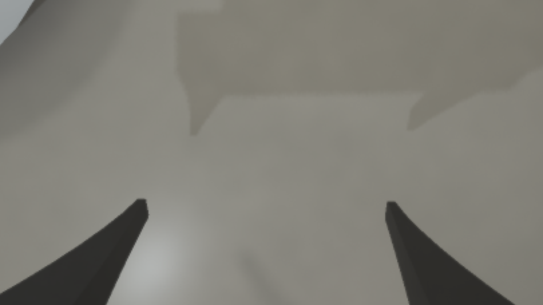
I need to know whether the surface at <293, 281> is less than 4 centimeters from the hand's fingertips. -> No.
